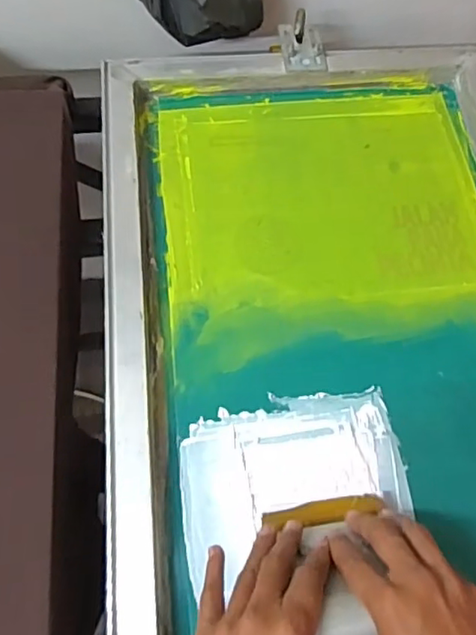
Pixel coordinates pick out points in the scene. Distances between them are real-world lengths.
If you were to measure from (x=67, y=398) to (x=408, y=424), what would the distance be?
1.077 feet

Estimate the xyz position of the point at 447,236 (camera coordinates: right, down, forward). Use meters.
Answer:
(0.228, -0.088, 0.603)

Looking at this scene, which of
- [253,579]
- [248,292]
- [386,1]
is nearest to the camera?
[253,579]

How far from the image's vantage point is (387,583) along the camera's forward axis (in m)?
0.359

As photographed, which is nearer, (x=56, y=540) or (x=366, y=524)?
(x=366, y=524)

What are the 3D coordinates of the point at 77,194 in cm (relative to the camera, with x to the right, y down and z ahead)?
(-18.0, -14.1, 66.4)

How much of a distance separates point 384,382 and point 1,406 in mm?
367

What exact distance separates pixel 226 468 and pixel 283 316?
0.152 meters

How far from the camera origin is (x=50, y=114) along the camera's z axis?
2.173 feet

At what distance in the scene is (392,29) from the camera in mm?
772

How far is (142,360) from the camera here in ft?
1.693

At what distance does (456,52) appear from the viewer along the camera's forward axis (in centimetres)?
68.1

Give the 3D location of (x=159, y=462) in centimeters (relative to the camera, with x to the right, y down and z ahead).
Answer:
(-6.5, 12.2, 51.2)

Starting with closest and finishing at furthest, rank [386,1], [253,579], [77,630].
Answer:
[253,579] → [77,630] → [386,1]

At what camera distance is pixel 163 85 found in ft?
2.187

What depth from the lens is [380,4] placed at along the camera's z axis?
29.43 inches

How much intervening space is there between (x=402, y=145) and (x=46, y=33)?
1.753 feet

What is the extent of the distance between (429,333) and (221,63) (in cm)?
40.5

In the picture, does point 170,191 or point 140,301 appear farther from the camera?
point 170,191

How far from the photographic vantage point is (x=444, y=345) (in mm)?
556

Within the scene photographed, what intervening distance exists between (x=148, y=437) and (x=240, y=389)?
0.093 meters

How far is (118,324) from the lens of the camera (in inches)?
20.81

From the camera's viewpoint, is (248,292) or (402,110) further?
(402,110)
